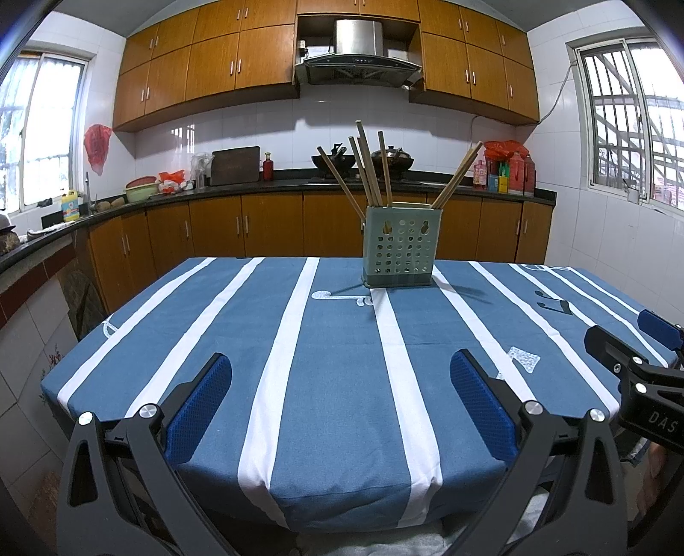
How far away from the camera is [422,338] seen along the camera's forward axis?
0.32 m

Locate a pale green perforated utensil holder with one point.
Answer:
(398, 247)

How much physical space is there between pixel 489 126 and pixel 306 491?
2.63 m

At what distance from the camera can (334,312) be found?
0.38 m

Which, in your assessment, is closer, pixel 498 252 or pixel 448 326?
pixel 448 326

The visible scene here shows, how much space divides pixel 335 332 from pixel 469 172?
2209mm

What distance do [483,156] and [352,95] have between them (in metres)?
1.22

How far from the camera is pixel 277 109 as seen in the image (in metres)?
1.74

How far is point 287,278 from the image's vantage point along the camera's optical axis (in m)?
0.50

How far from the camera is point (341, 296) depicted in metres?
0.43

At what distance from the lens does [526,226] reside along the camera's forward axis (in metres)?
1.59

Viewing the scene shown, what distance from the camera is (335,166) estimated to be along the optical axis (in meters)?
1.58

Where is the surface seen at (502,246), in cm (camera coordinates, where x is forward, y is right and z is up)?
(164.9, 117.4, 22.7)

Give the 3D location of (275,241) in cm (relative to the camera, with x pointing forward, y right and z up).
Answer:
(156.8, -39.9, 22.2)

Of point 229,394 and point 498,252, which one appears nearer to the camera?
point 229,394

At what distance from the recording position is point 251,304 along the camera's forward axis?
39.8 centimetres

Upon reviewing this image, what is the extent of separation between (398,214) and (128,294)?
1.68m

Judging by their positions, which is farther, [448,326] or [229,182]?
[229,182]
